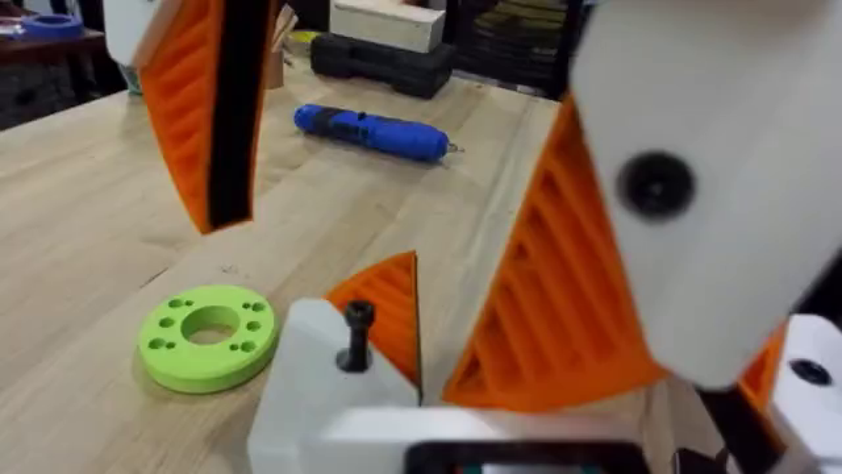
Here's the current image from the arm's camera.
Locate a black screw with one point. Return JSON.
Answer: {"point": [355, 335]}
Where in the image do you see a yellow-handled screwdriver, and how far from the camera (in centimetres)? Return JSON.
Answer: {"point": null, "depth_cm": null}
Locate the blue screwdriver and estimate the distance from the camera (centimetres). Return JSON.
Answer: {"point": [369, 132], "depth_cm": 62.1}
